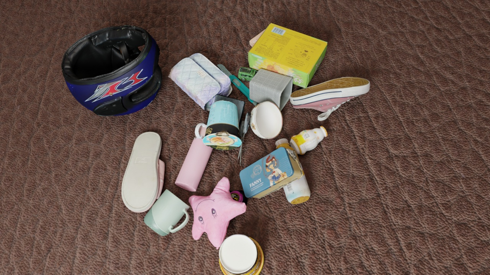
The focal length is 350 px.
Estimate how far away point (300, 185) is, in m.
0.966
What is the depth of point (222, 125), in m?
0.969
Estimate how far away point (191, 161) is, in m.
1.003
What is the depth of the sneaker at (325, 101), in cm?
107.9
